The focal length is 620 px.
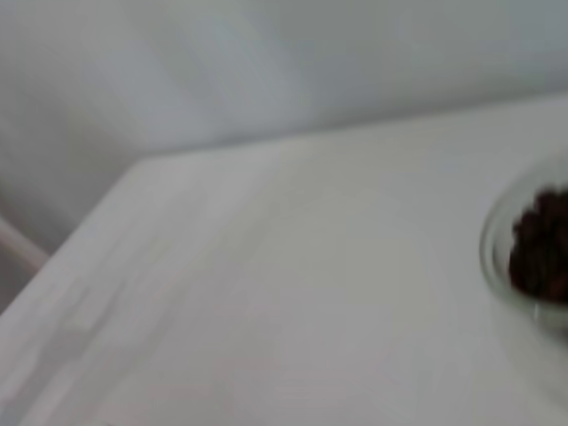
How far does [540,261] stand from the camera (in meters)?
0.219

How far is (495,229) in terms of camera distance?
23.8 centimetres

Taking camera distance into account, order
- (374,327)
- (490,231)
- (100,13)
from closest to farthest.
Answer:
(490,231)
(374,327)
(100,13)

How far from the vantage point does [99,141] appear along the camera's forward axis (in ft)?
2.855

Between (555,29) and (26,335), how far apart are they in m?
0.559

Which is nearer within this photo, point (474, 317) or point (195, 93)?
point (474, 317)

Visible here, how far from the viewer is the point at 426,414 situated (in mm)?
284

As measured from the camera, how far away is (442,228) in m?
0.361

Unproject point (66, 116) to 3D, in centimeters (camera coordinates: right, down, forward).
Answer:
(-29.5, -13.2, 86.0)

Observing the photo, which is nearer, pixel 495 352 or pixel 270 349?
pixel 495 352

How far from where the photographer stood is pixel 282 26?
19.92 inches

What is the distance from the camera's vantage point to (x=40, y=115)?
90.1 centimetres

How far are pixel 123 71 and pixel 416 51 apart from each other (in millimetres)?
362

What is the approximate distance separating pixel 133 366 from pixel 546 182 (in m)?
0.341

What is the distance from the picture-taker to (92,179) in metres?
0.999

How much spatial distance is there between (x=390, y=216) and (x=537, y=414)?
0.171 meters

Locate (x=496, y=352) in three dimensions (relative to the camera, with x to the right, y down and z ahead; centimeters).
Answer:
(9.6, 6.3, 28.3)
